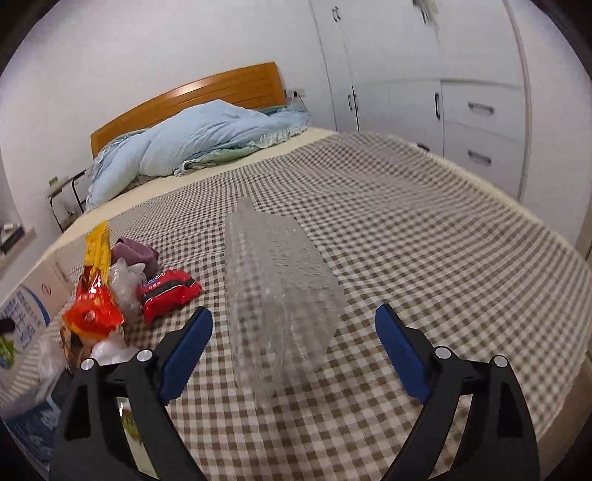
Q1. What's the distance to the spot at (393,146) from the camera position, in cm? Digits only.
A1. 47.3

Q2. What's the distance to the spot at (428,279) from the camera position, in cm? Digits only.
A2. 19.4

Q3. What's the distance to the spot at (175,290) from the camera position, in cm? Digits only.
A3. 22.6

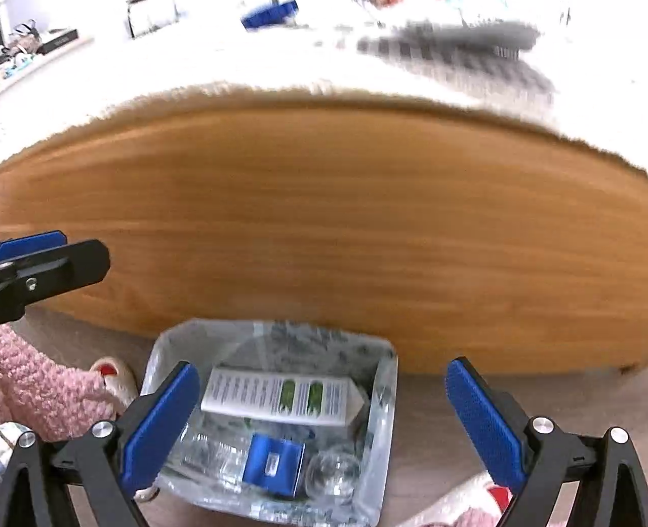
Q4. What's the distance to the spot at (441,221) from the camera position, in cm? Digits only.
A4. 19.3

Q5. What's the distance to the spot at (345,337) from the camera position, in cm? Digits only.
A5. 31.3

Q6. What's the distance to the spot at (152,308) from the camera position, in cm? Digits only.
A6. 36.1

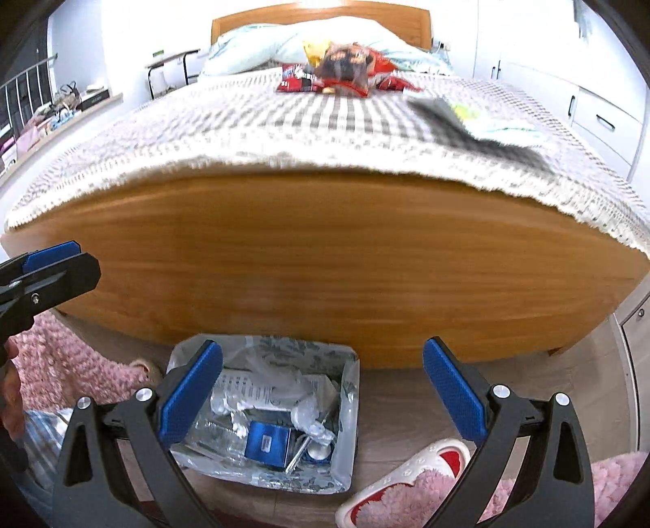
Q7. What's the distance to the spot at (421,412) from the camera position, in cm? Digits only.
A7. 39.6

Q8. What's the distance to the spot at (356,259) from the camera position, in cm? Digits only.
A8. 20.1

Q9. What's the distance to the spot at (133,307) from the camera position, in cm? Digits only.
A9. 32.2

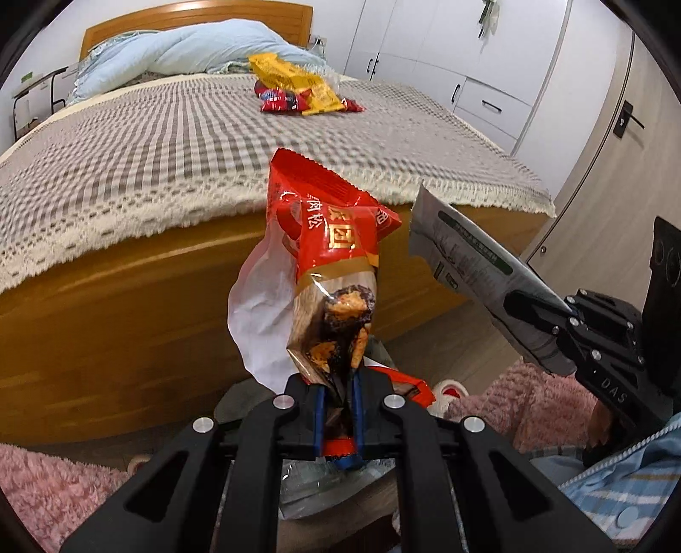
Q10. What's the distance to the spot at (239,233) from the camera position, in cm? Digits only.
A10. 16.7

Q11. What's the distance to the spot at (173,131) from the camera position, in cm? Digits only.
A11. 19.2

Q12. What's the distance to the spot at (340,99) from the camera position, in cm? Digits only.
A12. 37.7

